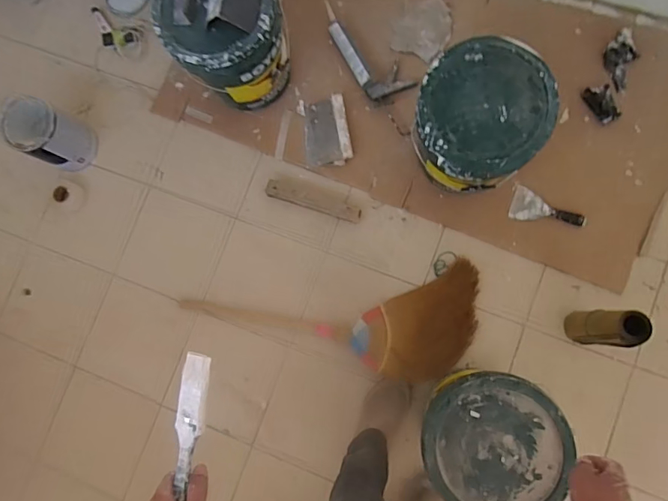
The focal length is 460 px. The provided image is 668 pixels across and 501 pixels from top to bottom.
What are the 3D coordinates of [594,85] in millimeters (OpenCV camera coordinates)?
(794, -504, 1397)

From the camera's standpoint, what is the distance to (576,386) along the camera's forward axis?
1323mm

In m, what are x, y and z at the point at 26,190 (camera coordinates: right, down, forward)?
(-1.003, -0.194, 1.496)

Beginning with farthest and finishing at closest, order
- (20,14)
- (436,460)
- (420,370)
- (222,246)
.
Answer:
(20,14) > (222,246) > (420,370) > (436,460)

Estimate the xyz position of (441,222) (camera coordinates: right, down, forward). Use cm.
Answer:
(32.9, -8.6, 140.5)

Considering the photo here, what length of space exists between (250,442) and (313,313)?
0.441 m

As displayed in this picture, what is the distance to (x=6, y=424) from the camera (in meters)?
1.532

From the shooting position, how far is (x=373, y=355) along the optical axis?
4.347 feet

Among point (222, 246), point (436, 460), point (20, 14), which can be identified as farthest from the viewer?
point (20, 14)

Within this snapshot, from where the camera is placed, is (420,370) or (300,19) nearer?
(420,370)

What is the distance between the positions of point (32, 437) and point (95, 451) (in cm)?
22.4

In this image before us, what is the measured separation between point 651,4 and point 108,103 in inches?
76.81

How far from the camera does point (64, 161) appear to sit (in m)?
1.487

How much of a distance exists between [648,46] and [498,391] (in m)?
1.198

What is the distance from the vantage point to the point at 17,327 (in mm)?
1531

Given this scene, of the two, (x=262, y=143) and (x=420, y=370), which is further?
(x=262, y=143)

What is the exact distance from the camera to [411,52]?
1.474 meters

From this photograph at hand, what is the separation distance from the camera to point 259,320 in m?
1.442

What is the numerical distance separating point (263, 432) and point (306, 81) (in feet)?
3.664

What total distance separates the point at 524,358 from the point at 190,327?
102.7 cm

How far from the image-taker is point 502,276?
1.350m

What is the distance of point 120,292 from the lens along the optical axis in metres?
1.507

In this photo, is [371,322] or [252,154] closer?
[371,322]
